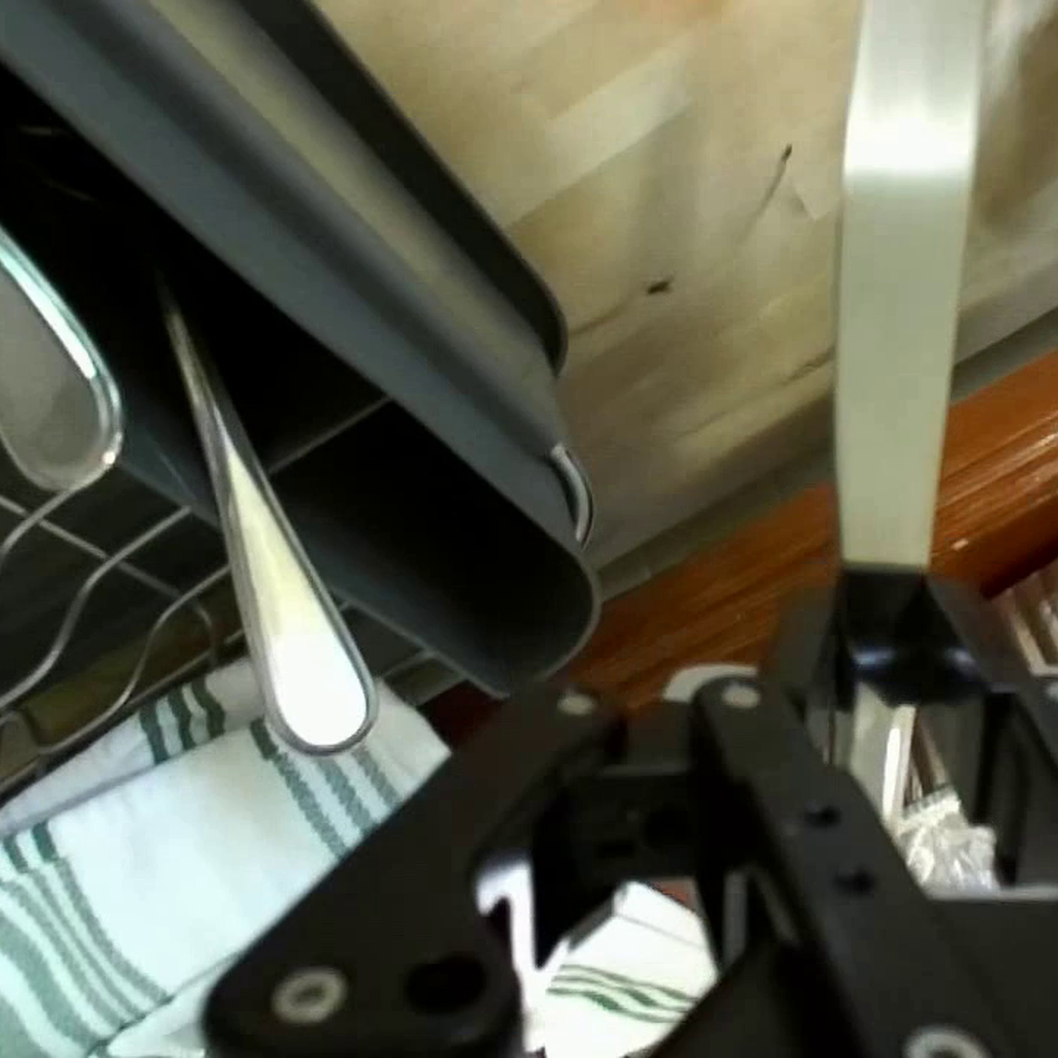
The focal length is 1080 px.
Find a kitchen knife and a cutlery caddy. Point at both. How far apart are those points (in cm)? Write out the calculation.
Kitchen knife: pixel (904, 294), depth ≈ 13.9 cm
Cutlery caddy: pixel (324, 307), depth ≈ 21.3 cm
Offset in the image plane ≈ 10.0 cm
Depth offset = 21.3 − 13.9 = 7.4 cm
Distance = √(offset in the image plane² + depth offset²) = √(10.0² + 7.4²) = 12.4 cm
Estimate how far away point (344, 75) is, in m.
0.28
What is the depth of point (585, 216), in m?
0.39
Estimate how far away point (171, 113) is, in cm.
19.3
